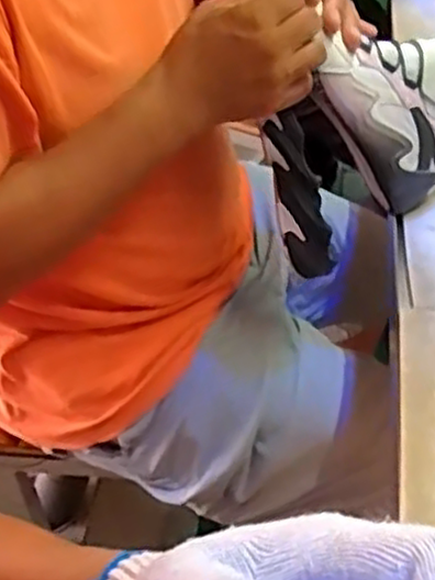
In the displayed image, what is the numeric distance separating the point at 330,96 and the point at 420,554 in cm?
45.6

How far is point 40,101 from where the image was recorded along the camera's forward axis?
571mm

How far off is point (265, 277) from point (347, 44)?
0.309 meters

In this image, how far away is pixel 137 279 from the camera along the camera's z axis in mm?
729

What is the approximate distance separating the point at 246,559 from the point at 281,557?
1.2cm

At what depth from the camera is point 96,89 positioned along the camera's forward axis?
621mm

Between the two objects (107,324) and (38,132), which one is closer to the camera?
(38,132)

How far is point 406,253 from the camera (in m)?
0.711

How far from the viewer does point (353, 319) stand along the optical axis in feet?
3.576

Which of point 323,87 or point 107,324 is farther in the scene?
point 107,324

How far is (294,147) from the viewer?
0.620m

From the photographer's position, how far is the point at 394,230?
75.6 centimetres

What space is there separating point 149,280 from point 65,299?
0.261 ft

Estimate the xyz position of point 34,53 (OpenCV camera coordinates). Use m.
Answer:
(-0.128, -0.168, 0.552)

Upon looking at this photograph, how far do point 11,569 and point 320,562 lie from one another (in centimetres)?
17.5

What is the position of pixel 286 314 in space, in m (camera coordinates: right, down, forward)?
(0.076, 0.026, 0.837)

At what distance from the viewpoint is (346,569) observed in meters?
0.257

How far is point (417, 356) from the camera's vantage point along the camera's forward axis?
2.025 feet

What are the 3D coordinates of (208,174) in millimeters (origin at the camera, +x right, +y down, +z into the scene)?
(-7, -107, 705)
